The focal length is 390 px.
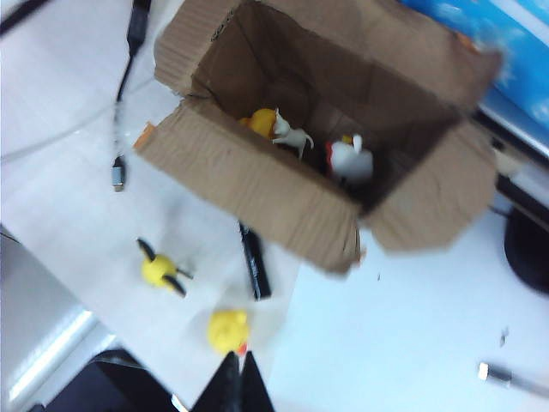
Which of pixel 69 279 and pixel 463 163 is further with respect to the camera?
pixel 69 279

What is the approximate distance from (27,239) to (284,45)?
33.3 cm

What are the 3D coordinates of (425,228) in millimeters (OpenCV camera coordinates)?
(104, 17, 276)

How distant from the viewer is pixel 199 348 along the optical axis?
1.254 ft

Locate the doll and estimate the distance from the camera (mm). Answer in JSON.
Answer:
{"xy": [292, 136], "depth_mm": 404}

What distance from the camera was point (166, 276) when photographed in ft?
1.171

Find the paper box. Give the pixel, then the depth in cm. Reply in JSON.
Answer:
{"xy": [257, 184], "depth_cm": 30.3}

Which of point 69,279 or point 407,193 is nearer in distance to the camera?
point 407,193

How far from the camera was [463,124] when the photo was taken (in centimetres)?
26.6

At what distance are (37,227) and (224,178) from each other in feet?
0.814

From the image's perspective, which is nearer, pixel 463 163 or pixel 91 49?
pixel 463 163

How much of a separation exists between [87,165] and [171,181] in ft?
0.319

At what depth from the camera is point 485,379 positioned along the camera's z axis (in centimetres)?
36.9

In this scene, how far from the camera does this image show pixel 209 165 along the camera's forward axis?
310 millimetres

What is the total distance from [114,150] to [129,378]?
81.4cm

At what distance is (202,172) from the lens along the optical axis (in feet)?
1.023

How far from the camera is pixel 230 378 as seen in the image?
0.084 m

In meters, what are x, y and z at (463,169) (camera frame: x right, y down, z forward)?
(0.126, -0.024, 0.269)

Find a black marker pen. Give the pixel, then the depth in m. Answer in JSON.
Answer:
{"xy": [254, 262], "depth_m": 0.390}

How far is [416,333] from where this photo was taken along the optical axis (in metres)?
0.383
